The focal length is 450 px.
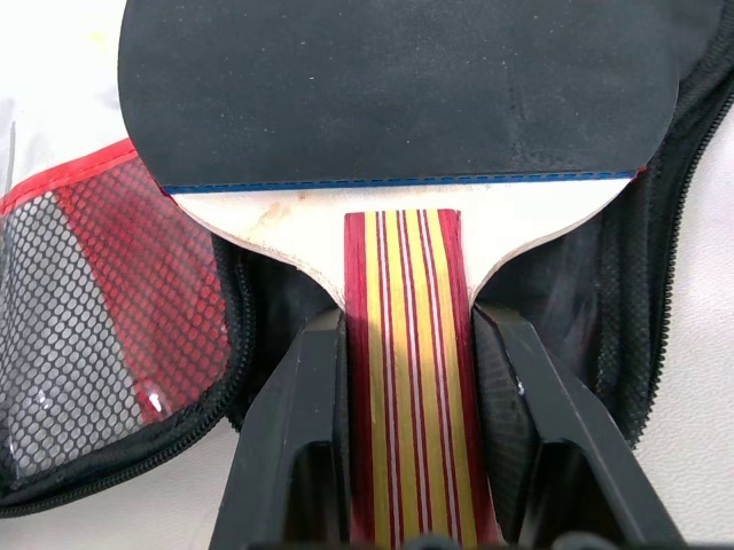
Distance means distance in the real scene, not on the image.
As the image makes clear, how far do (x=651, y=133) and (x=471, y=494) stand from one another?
92 mm

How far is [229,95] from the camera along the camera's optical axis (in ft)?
0.372

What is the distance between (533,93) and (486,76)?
12mm

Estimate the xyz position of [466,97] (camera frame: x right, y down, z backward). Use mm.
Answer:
(26, -43, -110)

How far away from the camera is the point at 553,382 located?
66mm

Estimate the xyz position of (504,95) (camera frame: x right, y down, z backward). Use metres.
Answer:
(0.035, -0.044, -0.110)

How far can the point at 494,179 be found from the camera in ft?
0.341

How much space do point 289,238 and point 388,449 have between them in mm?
51

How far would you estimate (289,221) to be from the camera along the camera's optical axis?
4.12 inches

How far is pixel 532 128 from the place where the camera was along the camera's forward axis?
0.107 metres

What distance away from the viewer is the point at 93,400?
12.7cm

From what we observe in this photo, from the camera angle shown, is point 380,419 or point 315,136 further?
point 315,136

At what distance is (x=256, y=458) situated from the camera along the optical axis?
0.059 metres

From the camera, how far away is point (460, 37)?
4.46 inches

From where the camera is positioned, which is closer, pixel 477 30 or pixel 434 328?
pixel 434 328

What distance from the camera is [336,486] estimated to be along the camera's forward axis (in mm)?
63

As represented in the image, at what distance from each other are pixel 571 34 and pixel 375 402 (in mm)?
103

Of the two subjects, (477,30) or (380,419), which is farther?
(477,30)

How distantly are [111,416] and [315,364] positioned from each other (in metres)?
0.087

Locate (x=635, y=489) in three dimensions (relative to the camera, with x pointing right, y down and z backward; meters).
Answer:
(0.034, 0.027, -0.056)

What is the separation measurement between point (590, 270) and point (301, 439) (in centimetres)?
9.7
